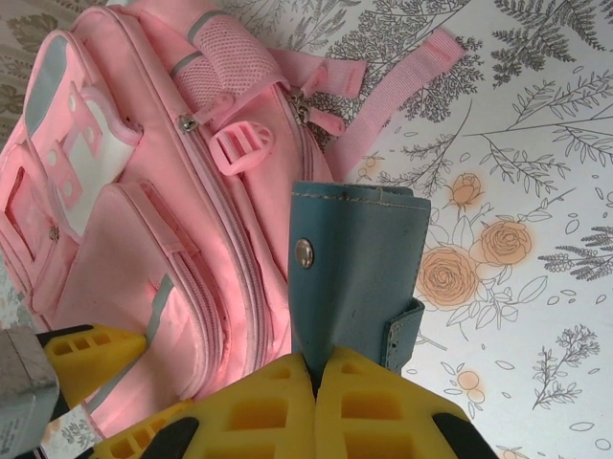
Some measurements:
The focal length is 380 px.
If I'm looking through this camera, how far away is point <364, 179>? (in mm) 268 millimetres
Please report the distance between the lens and point <520, 154>. (in mm) 216 millimetres
Relative to the camera, is point <49, 95> farther off than point <298, 229>? Yes
Checking: how far is point <142, 352> from point <298, 229>? (in mm) 231 millimetres
What's the depth to point <454, 247>? (in mm) 235 millimetres
Checking: how far is point <142, 352> from my camera right now? (in mm) 263 millimetres
is point <486, 142> further away than 160 millimetres from cam Yes
